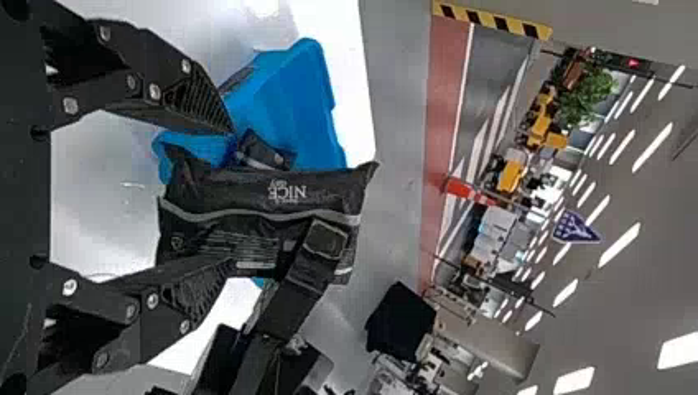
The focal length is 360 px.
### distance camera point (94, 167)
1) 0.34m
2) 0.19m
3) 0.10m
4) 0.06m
1

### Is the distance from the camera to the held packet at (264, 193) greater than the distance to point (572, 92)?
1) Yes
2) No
2

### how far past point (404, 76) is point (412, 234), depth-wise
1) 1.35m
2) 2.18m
2

